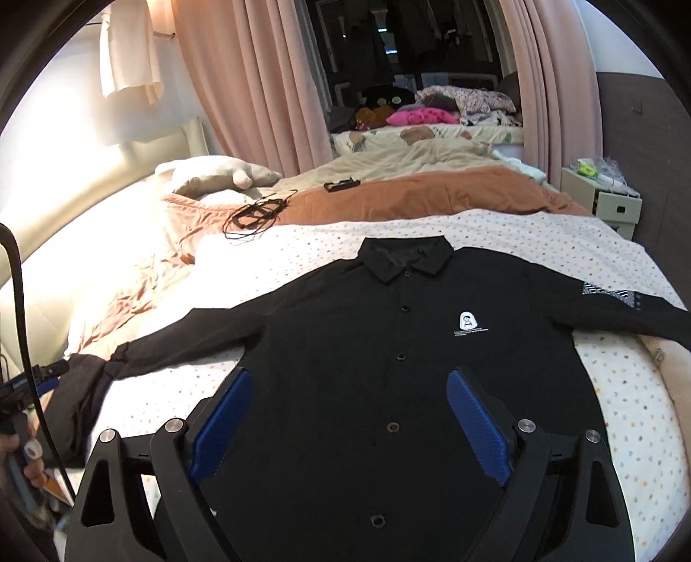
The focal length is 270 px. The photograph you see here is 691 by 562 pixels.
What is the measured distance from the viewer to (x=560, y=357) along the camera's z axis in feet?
0.84

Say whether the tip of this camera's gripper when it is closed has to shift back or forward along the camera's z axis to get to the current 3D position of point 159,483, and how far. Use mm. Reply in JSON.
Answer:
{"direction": "back", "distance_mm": 88}

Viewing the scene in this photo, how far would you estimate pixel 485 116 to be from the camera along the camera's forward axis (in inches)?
47.41

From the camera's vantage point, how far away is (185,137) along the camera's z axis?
4.183 ft

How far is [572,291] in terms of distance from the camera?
1.077ft

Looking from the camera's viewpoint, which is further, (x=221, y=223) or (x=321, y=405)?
(x=221, y=223)

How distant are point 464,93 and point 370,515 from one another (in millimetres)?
1917

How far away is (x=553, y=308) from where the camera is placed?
0.32 m

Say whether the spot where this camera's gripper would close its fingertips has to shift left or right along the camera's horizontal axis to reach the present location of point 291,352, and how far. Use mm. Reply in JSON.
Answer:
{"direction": "left", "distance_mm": 87}

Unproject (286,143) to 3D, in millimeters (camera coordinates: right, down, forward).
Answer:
(-386, -923, 1373)

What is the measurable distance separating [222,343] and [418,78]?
2488 mm

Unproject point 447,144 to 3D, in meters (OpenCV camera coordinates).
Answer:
(0.420, -0.659, 0.959)

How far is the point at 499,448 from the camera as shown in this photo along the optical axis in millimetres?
60

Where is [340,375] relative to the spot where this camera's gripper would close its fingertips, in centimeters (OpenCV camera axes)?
(-1.4, 6.3, 20.3)

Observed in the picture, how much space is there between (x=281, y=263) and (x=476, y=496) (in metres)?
0.64

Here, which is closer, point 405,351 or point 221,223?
point 405,351

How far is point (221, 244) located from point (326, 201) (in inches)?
14.54

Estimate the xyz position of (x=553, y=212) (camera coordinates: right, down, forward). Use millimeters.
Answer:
(594, -247, 583)

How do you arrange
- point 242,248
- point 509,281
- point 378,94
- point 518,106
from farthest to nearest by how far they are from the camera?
1. point 378,94
2. point 518,106
3. point 242,248
4. point 509,281

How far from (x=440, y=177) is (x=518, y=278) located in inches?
17.86

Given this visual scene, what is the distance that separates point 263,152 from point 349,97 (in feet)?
3.02

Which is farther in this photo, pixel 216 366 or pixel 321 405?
pixel 216 366

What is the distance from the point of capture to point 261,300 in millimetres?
512

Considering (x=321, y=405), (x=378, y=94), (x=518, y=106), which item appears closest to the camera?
(x=321, y=405)

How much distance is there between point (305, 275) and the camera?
0.57 meters

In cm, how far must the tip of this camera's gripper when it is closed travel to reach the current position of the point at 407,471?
15.9

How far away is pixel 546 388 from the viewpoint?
233mm
